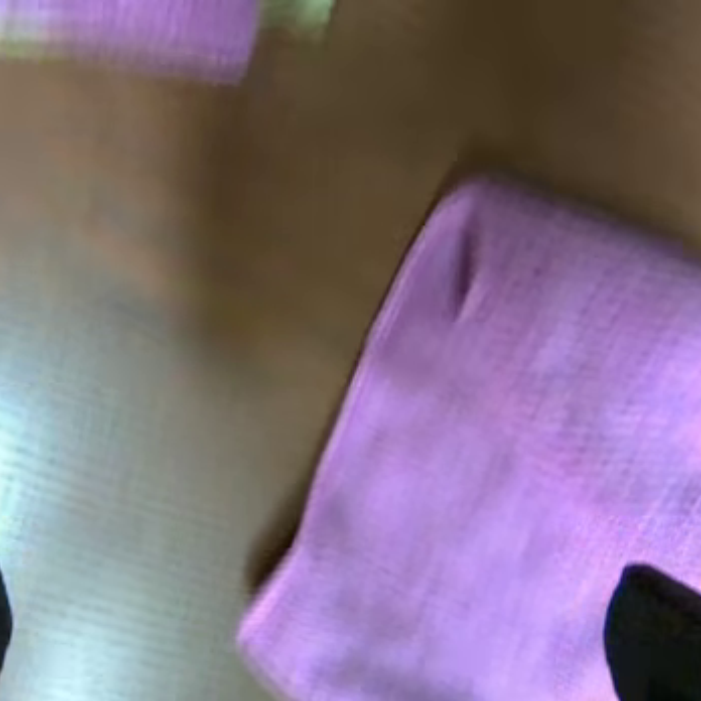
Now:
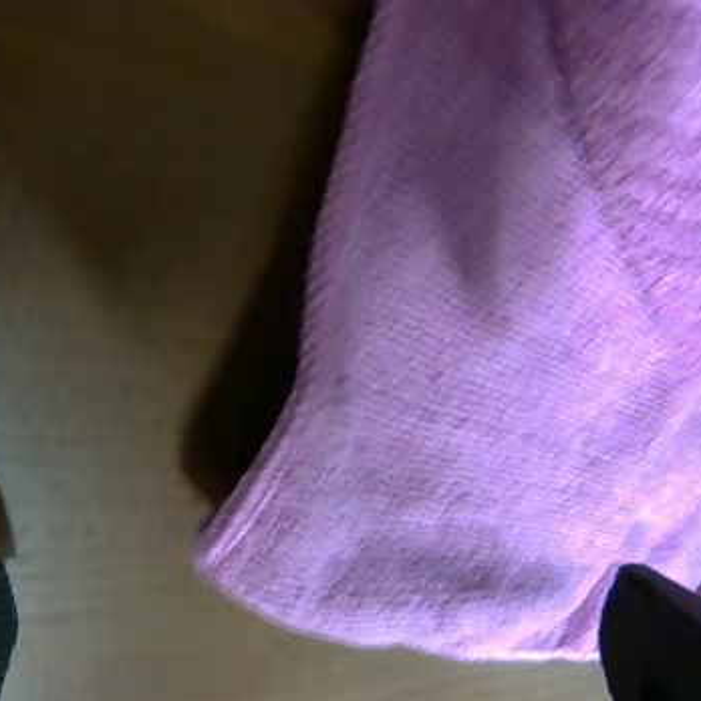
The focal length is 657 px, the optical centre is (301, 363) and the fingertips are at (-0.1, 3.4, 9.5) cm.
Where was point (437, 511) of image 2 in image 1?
[412, 650]
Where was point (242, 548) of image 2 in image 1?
[264, 628]
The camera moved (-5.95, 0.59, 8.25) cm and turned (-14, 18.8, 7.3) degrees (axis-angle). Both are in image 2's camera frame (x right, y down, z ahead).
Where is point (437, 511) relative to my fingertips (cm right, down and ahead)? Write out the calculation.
Same point in image 1: (412, 650)
Lens distortion: small
Without the rotation = (412, 650) rotated by (14, -18.8, -7.3) degrees = (217, 470)
Disparity in x = 217 - 437 = -220 px
Pixels from centre = 217 - 301 = -84 px
Depth = (focal length * move right - pixels from centre * move ahead) / disparity = (657 * (-5.95) - (-84) * 8.25) / (-220) = (-3909.15 - (-693)) / (-220) = -3216.15 / (-220) = 14.6 cm
Right of the camera = (x - centre x) * depth / focal length = (437 - 301) * 14.6 / 657 = 3.0 cm
Down from the camera = (y - centre y) * depth / focal length = (511 - 363) * 14.6 / 657 = 3.3 cm
Offset = (right, down, depth) - fingertips = (3.0, 3.3, 14.6) - (-0.1, 3.4, 9.5) = (3.1, -0.1, 5.1) cm
Is that point where the fingertips would close? no
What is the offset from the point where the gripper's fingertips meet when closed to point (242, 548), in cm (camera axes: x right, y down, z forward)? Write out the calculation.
Same point in image 1: (264, 628)
Lens distortion: small
Without the rotation = (264, 628) rotated by (14, -18.8, -7.3) degrees = (70, 481)
Disparity in x = 70 - 242 = -172 px
Pixels from centre = 70 - 301 = -231 px
Depth = (focal length * move right - pixels from centre * move ahead) / disparity = (657 * (-5.95) - (-231) * 8.25) / (-172) = (-3909.15 - (-1905.75)) / (-172) = -2003.4 / (-172) = 11.6 cm
Right of the camera = (x - centre x) * depth / focal length = (242 - 301) * 11.6 / 657 = -1.0 cm
Down from the camera = (y - centre y) * depth / focal length = (548 - 363) * 11.6 / 657 = 3.3 cm
Offset = (right, down, depth) - fingertips = (-1.0, 3.3, 11.6) - (-0.1, 3.4, 9.5) = (-0.9, -0.1, 2.1) cm
Is that point where the fingertips would close? no
